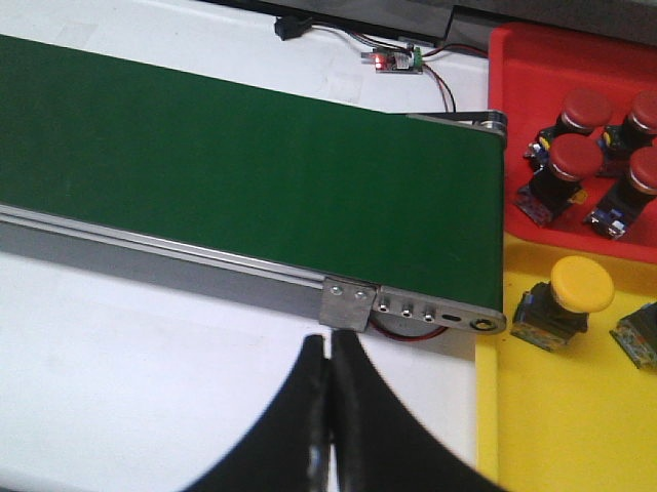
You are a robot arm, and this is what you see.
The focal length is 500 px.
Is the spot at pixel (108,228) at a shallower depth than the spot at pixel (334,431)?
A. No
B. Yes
A
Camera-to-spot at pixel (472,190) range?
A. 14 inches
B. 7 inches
A
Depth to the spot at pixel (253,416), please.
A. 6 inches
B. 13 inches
B
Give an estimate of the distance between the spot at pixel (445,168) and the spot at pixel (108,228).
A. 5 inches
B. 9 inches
B
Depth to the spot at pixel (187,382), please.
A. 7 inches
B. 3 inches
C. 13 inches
C
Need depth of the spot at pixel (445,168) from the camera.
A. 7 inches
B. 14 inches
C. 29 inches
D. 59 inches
B
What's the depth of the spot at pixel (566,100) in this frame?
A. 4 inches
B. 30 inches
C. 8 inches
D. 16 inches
D
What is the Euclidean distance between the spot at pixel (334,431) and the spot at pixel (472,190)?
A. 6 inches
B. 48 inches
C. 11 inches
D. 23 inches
C
